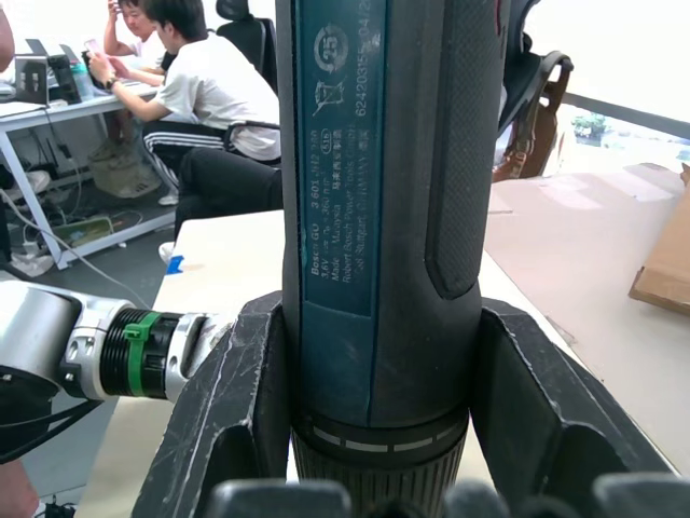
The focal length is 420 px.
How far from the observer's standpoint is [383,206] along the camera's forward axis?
0.06 m

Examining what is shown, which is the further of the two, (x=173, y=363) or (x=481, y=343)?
(x=173, y=363)

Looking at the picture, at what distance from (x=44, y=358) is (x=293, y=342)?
0.26 meters

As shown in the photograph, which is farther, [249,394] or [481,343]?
[481,343]

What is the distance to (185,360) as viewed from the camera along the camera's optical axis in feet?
0.87

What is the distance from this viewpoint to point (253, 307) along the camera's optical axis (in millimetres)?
81

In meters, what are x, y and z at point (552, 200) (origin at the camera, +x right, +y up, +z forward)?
(0.330, 0.088, 0.668)

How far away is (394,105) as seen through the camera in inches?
2.28

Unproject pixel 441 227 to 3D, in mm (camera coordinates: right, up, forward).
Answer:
(14, 4, 63)

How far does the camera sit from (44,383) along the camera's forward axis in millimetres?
270

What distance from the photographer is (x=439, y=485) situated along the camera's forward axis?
3.21 inches

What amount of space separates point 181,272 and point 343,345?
1.624ft

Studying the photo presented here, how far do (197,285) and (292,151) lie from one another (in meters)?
0.46

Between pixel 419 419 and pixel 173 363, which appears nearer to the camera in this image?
pixel 419 419

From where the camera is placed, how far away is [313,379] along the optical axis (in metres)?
0.07

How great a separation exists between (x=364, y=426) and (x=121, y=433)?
1.046ft

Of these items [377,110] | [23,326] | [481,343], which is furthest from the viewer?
[23,326]

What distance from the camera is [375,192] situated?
0.200 ft

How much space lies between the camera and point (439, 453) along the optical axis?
0.254 feet

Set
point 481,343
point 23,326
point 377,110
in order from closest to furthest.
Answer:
point 377,110 → point 481,343 → point 23,326

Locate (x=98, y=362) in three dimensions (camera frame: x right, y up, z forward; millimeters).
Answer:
(-157, -68, 267)

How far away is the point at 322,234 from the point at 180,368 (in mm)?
232

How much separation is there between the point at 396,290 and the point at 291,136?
0.03 meters
